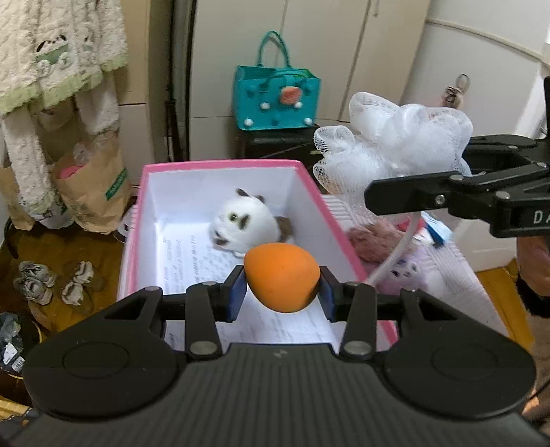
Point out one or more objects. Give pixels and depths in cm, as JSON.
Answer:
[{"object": "smooth orange egg-shaped sponge", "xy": [281, 277], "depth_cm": 13.0}, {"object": "white-and-brown plush toy", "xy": [246, 224], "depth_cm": 30.7}]

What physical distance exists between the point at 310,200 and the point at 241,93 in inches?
23.30

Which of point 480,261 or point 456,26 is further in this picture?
point 480,261

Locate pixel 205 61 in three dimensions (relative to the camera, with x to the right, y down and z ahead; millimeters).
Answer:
(-247, -563, 770)

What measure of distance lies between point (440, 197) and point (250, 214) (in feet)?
0.77

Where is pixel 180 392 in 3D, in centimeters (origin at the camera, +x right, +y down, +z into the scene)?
(-1.9, 3.4, 4.2)

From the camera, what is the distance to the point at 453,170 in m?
0.11

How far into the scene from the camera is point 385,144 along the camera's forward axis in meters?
0.11

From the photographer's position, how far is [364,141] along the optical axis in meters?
0.12

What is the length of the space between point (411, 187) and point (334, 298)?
2.35 inches

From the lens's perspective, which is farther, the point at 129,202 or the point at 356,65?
the point at 129,202

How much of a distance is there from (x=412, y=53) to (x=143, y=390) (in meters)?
1.39

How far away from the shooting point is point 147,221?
0.27m

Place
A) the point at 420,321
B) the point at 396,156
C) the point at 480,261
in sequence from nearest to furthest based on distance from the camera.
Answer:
the point at 420,321 < the point at 396,156 < the point at 480,261

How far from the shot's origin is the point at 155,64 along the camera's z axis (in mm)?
851

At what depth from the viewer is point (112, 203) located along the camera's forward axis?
0.86 m

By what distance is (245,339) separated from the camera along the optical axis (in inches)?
10.37

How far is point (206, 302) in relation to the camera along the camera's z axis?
0.296 feet
